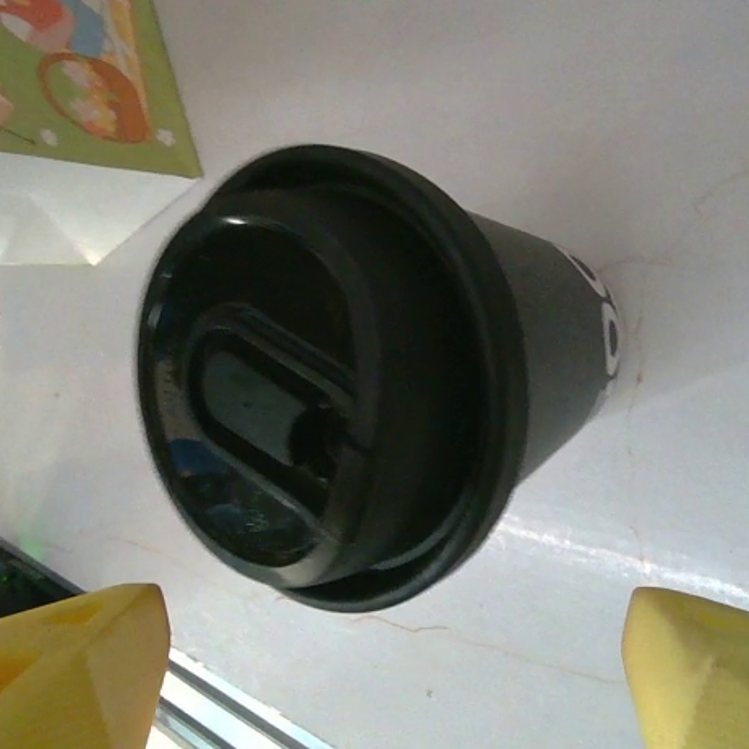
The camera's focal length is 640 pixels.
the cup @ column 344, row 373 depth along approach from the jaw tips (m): 0.018
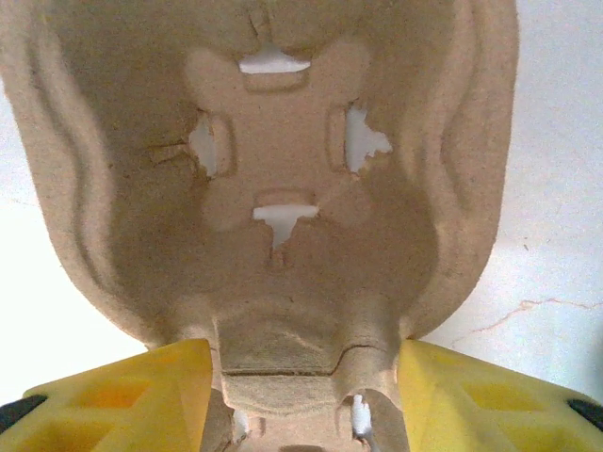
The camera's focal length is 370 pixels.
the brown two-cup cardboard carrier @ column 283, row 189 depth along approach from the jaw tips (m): 0.048
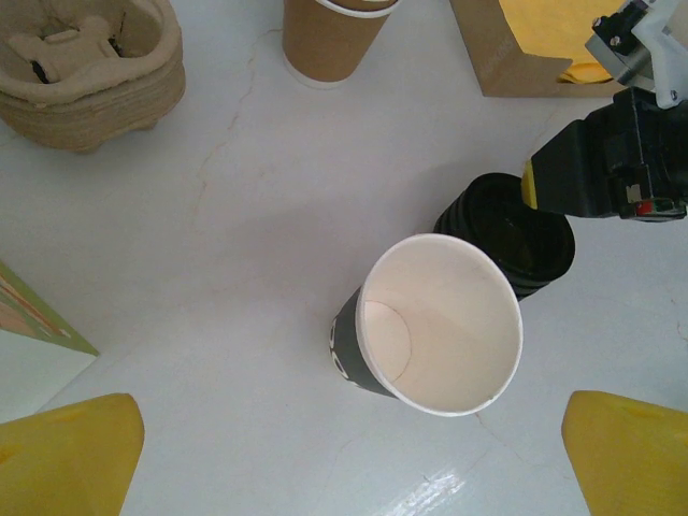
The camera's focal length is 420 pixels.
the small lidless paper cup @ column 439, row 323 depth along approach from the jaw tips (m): 0.157
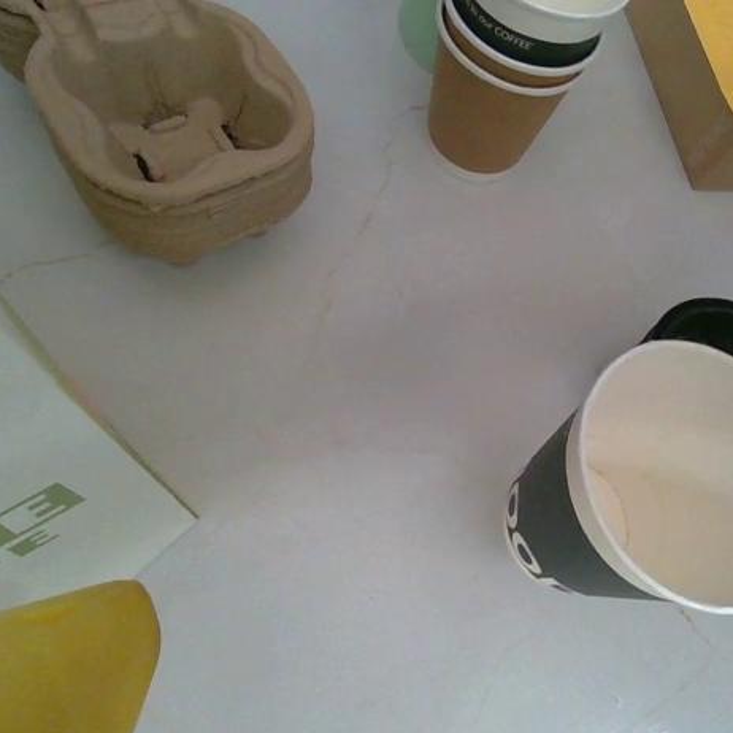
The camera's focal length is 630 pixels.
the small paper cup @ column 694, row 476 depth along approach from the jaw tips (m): 0.136
